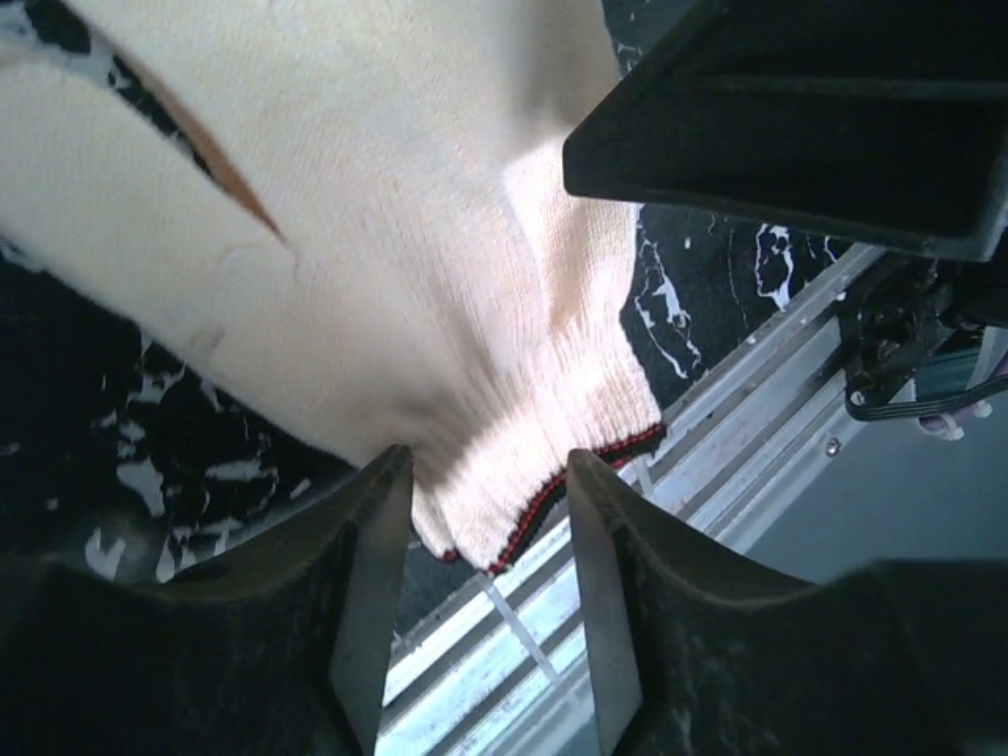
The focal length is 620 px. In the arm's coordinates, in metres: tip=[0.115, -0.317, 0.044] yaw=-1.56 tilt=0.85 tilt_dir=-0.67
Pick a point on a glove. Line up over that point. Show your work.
Glove: pixel (386, 274)
Going straight down, the gripper lands at: (455, 443)
Error right in the picture ≈ -0.019 m
Error up in the picture ≈ 0.044 m
Picture right, in the arm's axes = (cos(yaw), sin(yaw)) = (cos(-1.56), sin(-1.56)) = (0.011, -1.000)
Picture up, in the arm's axes = (-sin(yaw), cos(yaw)) = (1.000, 0.011)
Move = error right × picture right + error up × picture up = -0.019 × (0.011, -1.000) + 0.044 × (1.000, 0.011) = (0.044, 0.019) m
Goal = tip + move = (0.115, -0.317) + (0.044, 0.019) = (0.159, -0.298) m
Distance to move = √(0.044² + 0.019²) = 0.048 m
Lined up before moving (within 0.02 m)? 0.048 ≥ 0.02, so no
